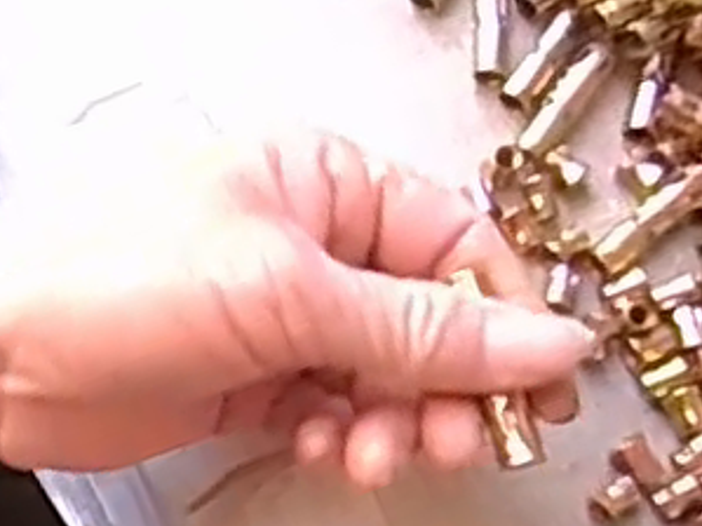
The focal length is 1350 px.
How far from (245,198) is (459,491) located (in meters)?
0.106

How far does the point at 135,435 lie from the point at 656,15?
0.569 ft

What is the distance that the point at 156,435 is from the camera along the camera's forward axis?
0.286 m

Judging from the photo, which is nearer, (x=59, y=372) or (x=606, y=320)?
(x=59, y=372)

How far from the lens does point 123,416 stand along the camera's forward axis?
275 mm

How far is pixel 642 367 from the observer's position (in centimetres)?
34.5

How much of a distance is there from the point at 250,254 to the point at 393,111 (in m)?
0.111

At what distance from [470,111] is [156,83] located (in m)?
0.083

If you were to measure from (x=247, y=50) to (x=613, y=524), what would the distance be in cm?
15.2

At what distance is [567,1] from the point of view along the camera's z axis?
14.42 inches

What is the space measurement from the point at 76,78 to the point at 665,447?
0.577ft

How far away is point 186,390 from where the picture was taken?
10.69 inches

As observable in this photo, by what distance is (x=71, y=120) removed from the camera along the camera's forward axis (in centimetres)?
35.0

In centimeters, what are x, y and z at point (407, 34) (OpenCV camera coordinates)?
(1.5, -6.2, 37.0)

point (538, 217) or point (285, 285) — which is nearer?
point (285, 285)

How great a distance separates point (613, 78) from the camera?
36.7 centimetres

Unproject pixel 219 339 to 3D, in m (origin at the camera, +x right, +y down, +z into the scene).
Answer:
(-0.025, 0.015, 0.261)

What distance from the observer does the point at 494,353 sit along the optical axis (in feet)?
0.889

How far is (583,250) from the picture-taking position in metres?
0.351

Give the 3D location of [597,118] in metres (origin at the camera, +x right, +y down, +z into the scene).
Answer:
(0.063, -0.037, 0.365)

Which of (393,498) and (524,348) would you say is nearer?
(524,348)
